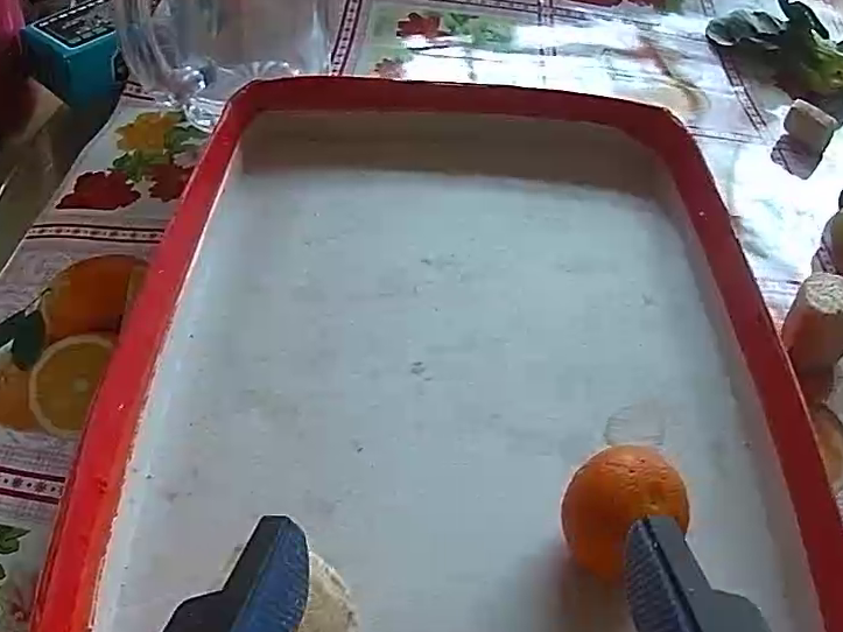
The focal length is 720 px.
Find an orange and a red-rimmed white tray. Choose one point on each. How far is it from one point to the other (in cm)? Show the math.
Orange: at (626, 484), depth: about 17.8 cm
Red-rimmed white tray: at (406, 300), depth: about 26.0 cm
Gap in the image plane: about 8.1 cm
Depth gap = 26.0 - 17.8 = 8.2 cm
Total distance = sqrt(gap in the image plane^2 + depth gap^2) = sqrt(8.1^2 + 8.2^2) = 11.5 cm
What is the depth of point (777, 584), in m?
0.190
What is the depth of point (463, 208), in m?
0.297
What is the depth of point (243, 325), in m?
0.244
